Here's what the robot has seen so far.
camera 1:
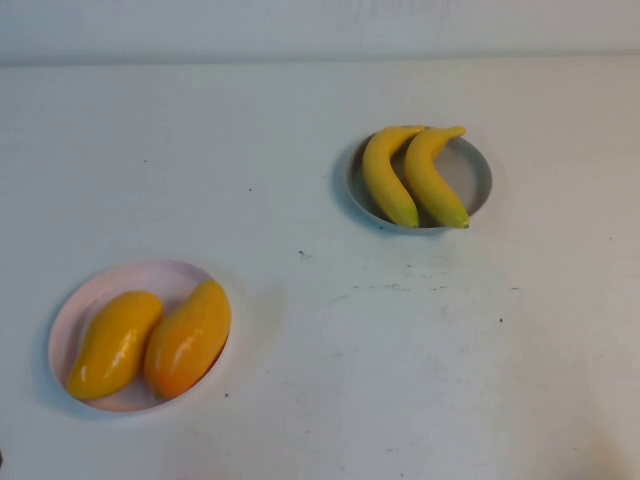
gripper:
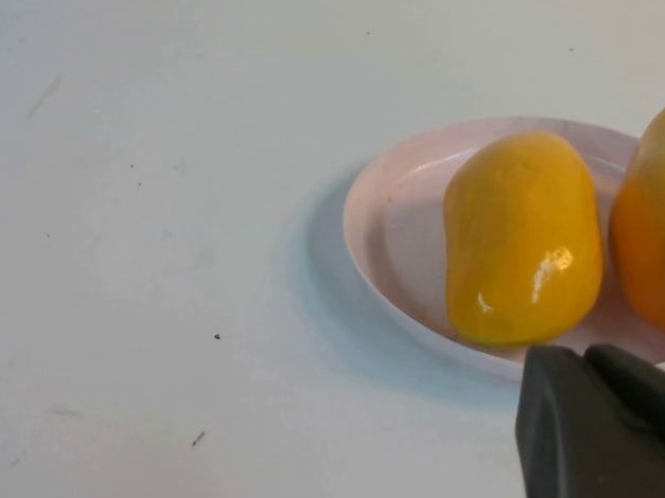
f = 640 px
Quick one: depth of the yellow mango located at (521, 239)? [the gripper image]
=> Roughly 0.247 m.
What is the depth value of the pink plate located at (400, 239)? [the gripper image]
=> Roughly 0.331 m.
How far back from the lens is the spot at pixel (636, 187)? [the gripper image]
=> Roughly 0.271 m.
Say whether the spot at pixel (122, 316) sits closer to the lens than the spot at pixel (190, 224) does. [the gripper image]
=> Yes.
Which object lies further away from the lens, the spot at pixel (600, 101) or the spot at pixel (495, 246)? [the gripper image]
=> The spot at pixel (600, 101).
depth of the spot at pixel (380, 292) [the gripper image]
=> Roughly 0.275 m.
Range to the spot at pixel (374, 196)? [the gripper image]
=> Roughly 0.348 m.
